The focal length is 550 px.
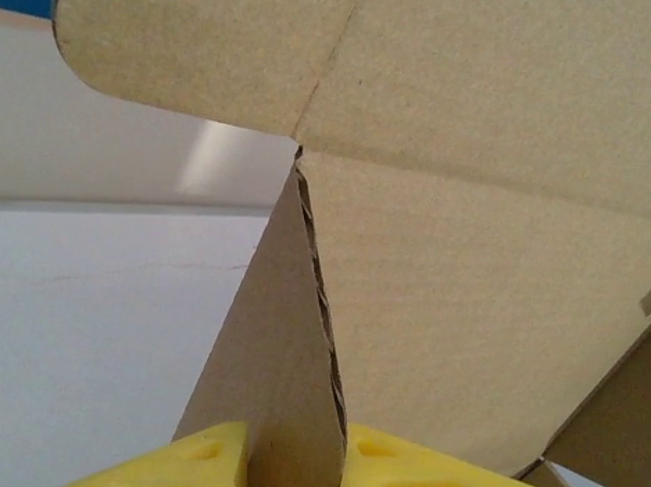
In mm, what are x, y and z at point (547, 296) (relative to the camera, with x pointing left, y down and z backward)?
(-77, 18, -196)

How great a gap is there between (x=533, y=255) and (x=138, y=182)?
0.369 meters

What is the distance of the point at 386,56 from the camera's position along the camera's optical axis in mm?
95

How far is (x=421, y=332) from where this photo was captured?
0.164m

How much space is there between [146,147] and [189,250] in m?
0.095

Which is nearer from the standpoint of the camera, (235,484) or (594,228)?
(235,484)

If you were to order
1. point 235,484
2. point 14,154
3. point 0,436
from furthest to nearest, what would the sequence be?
point 14,154, point 0,436, point 235,484

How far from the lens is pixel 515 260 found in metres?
0.168

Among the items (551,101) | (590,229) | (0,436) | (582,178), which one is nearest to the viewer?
(551,101)

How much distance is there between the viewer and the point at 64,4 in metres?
0.064

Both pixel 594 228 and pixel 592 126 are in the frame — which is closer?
pixel 592 126

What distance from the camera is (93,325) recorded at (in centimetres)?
32.5

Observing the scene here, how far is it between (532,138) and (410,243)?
0.126 ft

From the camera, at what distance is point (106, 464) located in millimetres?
262

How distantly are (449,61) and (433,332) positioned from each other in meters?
0.089

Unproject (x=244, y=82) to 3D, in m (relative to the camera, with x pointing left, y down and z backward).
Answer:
(0.012, -0.025, -0.083)

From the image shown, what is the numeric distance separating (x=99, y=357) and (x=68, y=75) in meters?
0.200

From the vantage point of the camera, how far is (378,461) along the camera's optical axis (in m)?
0.076

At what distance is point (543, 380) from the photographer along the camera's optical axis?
248 mm

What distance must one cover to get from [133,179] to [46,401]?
229 mm

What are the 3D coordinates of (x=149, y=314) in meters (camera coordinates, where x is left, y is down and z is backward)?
(0.117, 0.047, -0.353)

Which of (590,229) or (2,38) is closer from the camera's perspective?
(590,229)

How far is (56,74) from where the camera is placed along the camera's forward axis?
362mm
